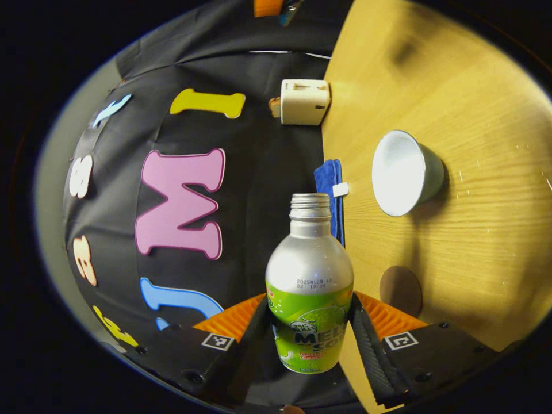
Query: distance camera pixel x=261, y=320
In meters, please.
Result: It's 0.097 m away.
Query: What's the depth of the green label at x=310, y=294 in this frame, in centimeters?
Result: I'd estimate 9.1 cm.
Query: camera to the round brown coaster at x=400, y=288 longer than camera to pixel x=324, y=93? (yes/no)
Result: No.
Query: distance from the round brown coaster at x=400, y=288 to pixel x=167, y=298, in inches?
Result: roughly 24.7 in
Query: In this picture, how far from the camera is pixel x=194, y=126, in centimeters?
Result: That's 54.4 cm.
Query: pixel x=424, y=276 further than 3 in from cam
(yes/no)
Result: Yes.
